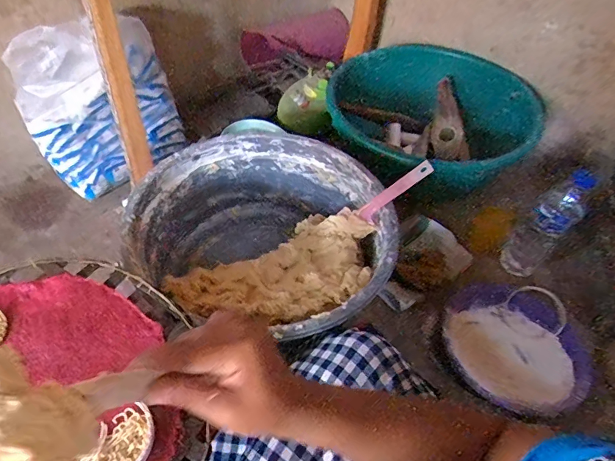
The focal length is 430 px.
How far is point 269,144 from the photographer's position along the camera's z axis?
807 millimetres

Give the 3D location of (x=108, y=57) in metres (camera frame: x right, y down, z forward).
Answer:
(-0.318, -0.277, 0.669)

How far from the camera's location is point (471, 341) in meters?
0.731

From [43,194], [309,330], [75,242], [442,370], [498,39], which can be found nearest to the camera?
[309,330]

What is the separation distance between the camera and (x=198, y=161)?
780mm

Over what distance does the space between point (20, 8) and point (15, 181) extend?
0.351 m

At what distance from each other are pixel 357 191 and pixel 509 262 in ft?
1.026

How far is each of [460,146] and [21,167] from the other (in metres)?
0.969

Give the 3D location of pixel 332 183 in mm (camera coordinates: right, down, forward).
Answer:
(45, -87, 806)

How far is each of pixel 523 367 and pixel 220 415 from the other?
0.594m

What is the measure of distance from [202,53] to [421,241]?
0.682 m

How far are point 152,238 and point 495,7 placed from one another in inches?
35.01

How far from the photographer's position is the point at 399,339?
2.361ft

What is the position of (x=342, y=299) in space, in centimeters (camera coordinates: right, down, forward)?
(4.8, 9.7, 61.4)

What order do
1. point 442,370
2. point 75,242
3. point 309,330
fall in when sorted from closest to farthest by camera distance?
point 309,330 < point 442,370 < point 75,242

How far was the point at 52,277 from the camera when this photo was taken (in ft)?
1.672

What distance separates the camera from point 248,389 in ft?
0.896

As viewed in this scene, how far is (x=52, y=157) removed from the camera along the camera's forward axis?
2.696 feet

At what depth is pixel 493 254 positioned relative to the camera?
829 mm

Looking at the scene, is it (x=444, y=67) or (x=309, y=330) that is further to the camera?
(x=444, y=67)

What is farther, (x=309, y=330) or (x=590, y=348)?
(x=590, y=348)

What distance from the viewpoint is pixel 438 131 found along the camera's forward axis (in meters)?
1.001
